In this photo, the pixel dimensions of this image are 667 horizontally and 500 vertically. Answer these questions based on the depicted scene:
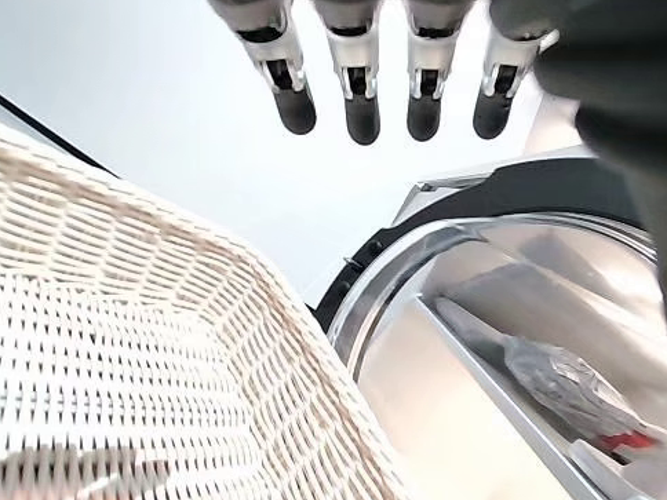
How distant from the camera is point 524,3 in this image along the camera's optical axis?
5.6 cm

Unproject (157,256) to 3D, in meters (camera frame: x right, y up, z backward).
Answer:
(-0.110, -0.004, -0.284)

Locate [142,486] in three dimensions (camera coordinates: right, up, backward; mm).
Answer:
(-83, -104, -198)

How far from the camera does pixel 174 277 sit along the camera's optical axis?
298 millimetres

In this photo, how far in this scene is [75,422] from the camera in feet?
0.66

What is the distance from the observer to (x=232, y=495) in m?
0.23

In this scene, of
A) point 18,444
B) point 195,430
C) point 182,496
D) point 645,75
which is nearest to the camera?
point 645,75

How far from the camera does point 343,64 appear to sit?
0.14 metres

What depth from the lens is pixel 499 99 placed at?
0.15 metres

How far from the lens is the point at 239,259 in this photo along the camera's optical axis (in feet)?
1.02

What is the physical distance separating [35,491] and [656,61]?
0.706ft

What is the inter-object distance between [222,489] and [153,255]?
14.3cm

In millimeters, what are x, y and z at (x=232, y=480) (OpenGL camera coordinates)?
(-54, -124, -239)

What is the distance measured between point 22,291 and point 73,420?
76 millimetres

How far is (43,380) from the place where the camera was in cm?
20.5

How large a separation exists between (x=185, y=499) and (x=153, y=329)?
10.7cm

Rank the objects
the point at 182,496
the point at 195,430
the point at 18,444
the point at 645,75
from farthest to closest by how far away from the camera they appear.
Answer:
the point at 195,430 → the point at 182,496 → the point at 18,444 → the point at 645,75

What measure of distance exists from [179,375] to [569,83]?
264mm

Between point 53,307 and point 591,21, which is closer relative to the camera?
point 591,21

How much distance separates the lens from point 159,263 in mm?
287
